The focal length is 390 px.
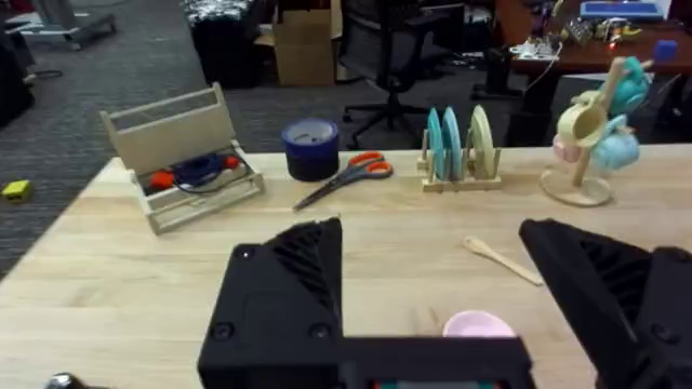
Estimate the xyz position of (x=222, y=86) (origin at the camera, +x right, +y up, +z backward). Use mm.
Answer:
(-993, 918, -3241)

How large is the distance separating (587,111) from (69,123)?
131.82 inches

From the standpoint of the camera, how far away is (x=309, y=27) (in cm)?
295.3

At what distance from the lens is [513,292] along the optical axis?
48.5cm

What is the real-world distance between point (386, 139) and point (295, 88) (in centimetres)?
112.3

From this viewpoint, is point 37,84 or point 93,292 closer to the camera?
point 93,292

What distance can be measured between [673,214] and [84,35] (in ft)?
18.592

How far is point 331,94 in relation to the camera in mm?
3075

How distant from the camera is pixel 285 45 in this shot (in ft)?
10.001

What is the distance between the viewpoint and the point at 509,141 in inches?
65.13

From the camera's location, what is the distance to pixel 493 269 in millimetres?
514

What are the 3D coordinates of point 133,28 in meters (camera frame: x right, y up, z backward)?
(-2.633, 2.137, -4.949)

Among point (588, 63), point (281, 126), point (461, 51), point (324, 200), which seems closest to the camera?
point (324, 200)

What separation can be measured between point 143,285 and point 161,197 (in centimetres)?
14.5

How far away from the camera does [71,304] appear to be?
50.2cm

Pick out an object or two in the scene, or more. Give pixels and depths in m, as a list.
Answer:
- pink plate (476,323): 0.447 m
- wooden spoon (503,259): 0.523 m

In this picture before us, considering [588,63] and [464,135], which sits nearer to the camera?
[588,63]

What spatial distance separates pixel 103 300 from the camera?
505mm
